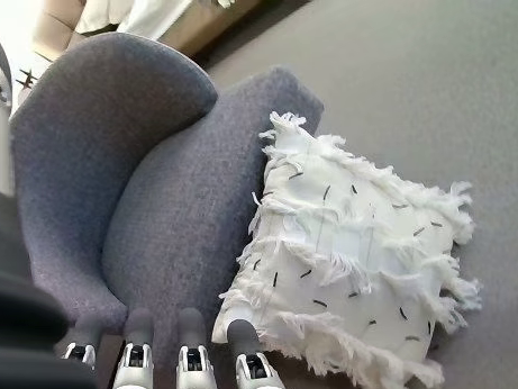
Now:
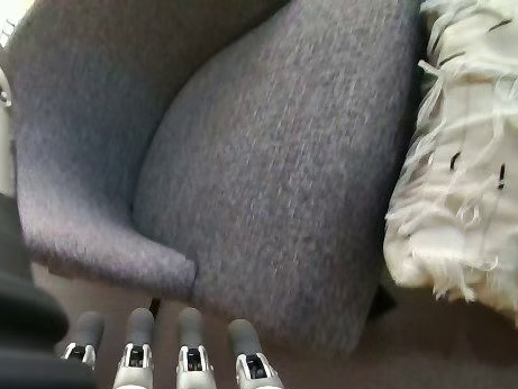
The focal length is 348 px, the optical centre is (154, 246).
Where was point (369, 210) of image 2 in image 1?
[218, 287]
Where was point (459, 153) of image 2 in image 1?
[259, 259]
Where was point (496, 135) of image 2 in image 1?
[275, 253]
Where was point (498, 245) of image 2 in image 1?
[269, 322]
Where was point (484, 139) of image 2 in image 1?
[271, 254]
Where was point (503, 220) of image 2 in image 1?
[274, 307]
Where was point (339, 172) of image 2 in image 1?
[200, 261]
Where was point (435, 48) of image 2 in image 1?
[263, 184]
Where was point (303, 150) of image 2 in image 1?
[186, 241]
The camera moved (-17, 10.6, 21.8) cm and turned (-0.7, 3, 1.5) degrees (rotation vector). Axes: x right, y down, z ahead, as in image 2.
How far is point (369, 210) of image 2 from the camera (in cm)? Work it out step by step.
Same point in image 1: (218, 287)
Lens distortion: too large to triangulate
Depth ≈ 42.6 cm
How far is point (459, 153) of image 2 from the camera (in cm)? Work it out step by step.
Same point in image 1: (259, 259)
Lens distortion: too large to triangulate
Depth ≈ 37.2 cm
